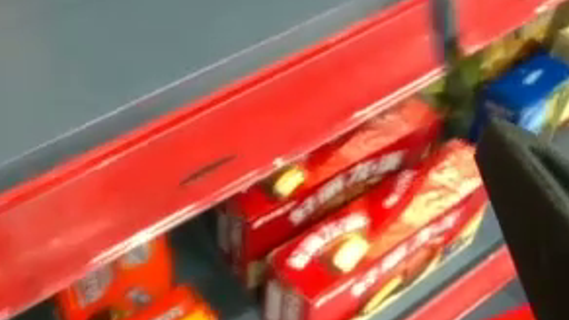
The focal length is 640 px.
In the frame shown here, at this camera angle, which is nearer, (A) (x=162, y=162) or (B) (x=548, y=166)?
(B) (x=548, y=166)

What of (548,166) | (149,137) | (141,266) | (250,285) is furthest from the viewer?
(250,285)

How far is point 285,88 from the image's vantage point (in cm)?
26.0

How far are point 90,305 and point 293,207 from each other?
20.4 cm

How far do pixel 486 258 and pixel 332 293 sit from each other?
221mm

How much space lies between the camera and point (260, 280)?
637mm

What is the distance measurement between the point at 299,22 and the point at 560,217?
17.4cm

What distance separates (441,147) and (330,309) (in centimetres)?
19.6

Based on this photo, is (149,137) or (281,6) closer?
(149,137)

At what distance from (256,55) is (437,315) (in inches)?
19.00

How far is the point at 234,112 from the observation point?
24.7cm

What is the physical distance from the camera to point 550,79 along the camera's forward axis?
0.69 m

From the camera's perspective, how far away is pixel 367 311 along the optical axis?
619mm

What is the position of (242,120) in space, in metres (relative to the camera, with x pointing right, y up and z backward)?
(-0.017, 0.015, -0.251)

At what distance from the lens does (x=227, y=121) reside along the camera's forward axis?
24.7cm

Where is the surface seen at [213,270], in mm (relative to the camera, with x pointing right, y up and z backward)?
(-74, -111, -647)

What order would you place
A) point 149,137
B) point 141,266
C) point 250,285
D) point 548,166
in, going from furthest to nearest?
point 250,285
point 141,266
point 149,137
point 548,166

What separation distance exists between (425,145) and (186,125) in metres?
0.48

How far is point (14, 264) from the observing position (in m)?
0.20

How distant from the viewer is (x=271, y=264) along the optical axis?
0.54 m

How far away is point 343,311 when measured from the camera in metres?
0.57

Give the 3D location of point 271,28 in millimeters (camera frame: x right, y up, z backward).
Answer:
(-6, 52, -260)

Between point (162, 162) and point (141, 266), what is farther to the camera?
point (141, 266)
